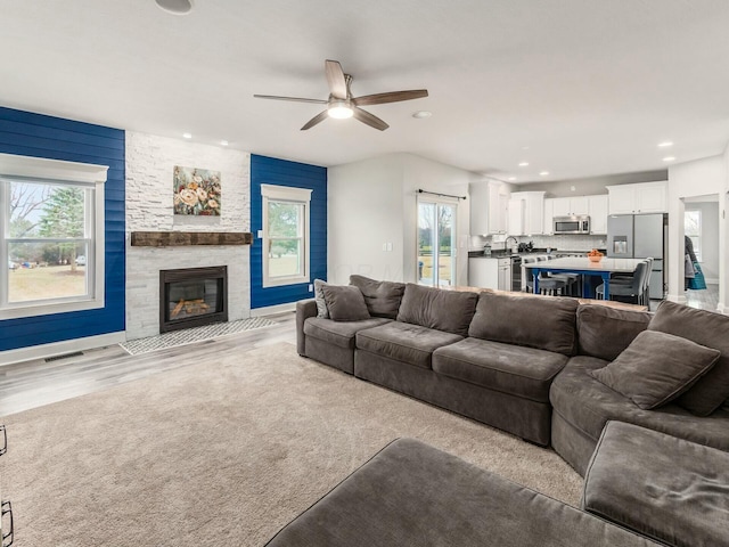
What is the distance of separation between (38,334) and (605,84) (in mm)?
6502

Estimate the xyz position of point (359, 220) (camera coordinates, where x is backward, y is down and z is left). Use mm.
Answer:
(-6898, -962, 93)

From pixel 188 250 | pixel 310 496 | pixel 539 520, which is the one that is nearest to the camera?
pixel 539 520

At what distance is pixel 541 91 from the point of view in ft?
12.2

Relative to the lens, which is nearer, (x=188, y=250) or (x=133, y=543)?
(x=133, y=543)

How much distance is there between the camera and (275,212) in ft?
22.2

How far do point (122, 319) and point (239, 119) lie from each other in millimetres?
3014

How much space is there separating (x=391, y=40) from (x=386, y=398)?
2799mm

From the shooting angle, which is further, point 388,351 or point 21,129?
point 21,129

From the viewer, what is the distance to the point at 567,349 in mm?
2875

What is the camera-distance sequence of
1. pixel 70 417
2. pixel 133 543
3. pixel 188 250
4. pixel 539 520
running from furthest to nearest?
1. pixel 188 250
2. pixel 70 417
3. pixel 133 543
4. pixel 539 520

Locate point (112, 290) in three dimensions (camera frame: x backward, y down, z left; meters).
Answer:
(-4.90, 0.21, 3.25)

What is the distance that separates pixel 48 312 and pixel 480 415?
15.7 feet

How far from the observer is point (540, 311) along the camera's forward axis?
3.04 m

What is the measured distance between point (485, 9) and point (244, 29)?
1.60m

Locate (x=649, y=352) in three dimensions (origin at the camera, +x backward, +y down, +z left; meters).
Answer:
(-2.16, 0.45, -1.62)

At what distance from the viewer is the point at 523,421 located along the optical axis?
8.29 ft

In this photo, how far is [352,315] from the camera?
13.3 ft

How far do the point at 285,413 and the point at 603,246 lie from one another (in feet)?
30.5

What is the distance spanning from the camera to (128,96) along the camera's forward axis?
12.3 feet

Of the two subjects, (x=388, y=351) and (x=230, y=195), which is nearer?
(x=388, y=351)

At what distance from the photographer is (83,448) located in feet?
8.13

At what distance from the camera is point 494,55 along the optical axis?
2.98m
